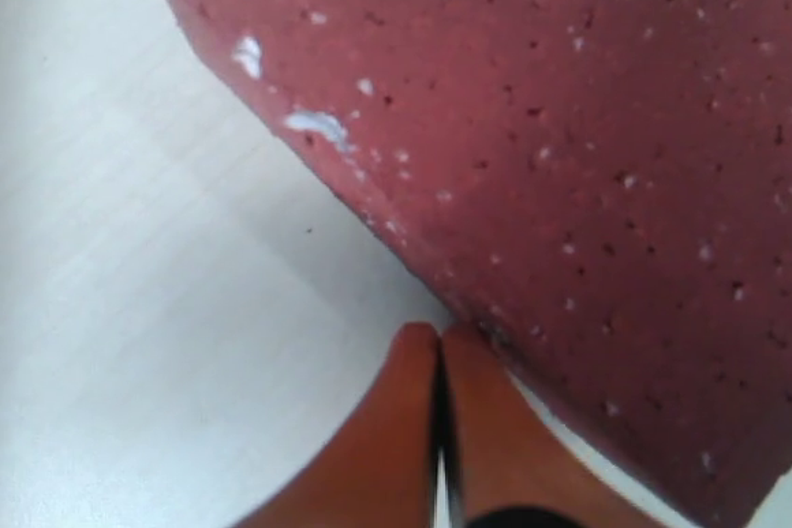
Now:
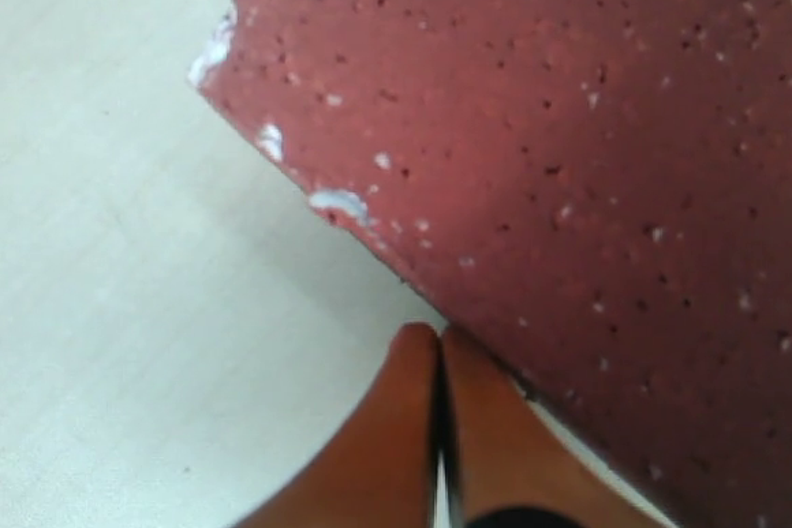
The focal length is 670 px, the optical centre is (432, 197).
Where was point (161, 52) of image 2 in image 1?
out of view
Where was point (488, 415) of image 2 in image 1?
on the gripper
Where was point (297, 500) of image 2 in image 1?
on the gripper
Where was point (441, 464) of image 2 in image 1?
on the gripper
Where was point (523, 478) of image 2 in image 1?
on the gripper
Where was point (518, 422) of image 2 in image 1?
on the gripper
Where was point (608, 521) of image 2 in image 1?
on the gripper
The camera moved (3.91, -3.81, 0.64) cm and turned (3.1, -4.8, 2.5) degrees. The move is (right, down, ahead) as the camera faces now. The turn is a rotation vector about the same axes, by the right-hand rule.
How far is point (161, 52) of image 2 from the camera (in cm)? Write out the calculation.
Same point in image 1: out of view, so can't triangulate
Estimated depth ≈ 14.3 cm
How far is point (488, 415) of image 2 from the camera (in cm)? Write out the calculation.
Same point in image 1: it moves with the camera, so can't triangulate
Estimated depth ≈ 8.4 cm
